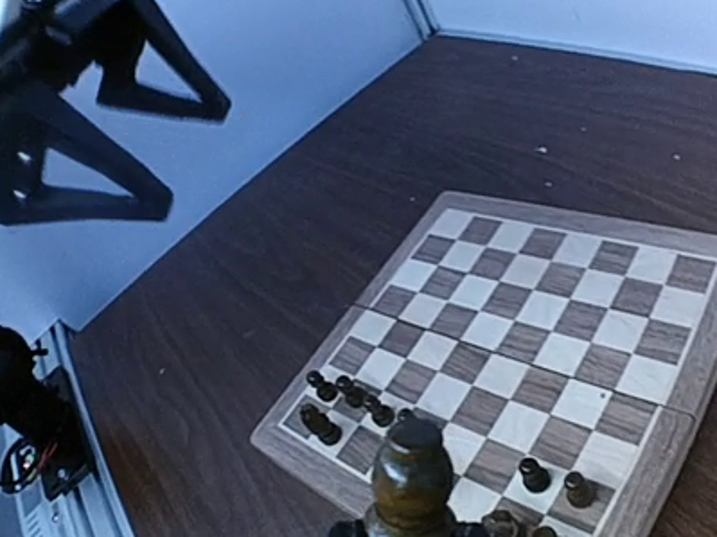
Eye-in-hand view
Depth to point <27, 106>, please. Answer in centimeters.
Approx. 20.3 centimetres.
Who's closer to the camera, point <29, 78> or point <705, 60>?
Point <29, 78>.
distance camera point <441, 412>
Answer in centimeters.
Approx. 40.1 centimetres.
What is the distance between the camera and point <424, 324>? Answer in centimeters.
Approx. 46.0 centimetres.
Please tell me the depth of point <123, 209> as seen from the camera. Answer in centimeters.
Approx. 23.4 centimetres.
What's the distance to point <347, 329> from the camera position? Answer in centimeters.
Approx. 49.5 centimetres.
